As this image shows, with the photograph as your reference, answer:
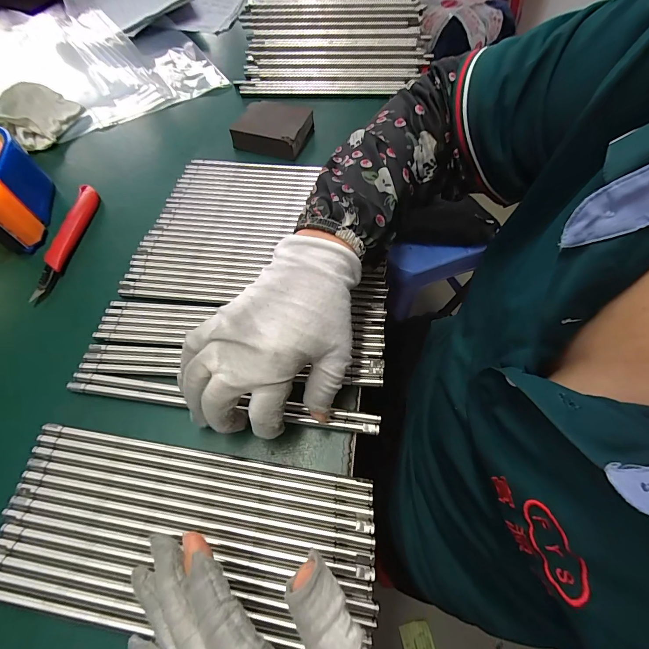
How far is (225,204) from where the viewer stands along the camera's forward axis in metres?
0.371

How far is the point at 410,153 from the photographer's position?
251mm

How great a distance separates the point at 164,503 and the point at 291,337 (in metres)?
0.143

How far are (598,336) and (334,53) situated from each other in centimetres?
51.8

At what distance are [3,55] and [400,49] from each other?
67.0 cm

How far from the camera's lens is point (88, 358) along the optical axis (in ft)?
0.939

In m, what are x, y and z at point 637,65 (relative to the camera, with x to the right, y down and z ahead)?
(0.156, -0.129, 0.172)

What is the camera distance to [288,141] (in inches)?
15.62

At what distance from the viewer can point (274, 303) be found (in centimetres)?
22.1

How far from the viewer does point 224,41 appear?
554 millimetres

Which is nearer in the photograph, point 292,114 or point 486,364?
point 486,364

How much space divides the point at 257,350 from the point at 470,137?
22.3 cm

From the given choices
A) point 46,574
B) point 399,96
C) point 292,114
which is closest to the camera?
point 46,574

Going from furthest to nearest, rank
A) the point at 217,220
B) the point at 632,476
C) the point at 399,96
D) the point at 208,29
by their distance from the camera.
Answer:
the point at 208,29 > the point at 217,220 > the point at 399,96 > the point at 632,476

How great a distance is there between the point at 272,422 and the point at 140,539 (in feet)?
0.375

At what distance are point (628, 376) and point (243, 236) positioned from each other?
314 millimetres

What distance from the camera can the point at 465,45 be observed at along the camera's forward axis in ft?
3.839

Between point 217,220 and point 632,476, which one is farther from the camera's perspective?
point 217,220

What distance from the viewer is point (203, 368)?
21.5cm

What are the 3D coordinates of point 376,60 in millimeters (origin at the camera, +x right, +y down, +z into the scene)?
(74, -377, 491)

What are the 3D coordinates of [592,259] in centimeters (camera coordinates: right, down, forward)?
(13.1, -3.2, 16.8)

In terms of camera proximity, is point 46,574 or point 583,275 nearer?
point 583,275

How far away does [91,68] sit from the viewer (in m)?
0.510
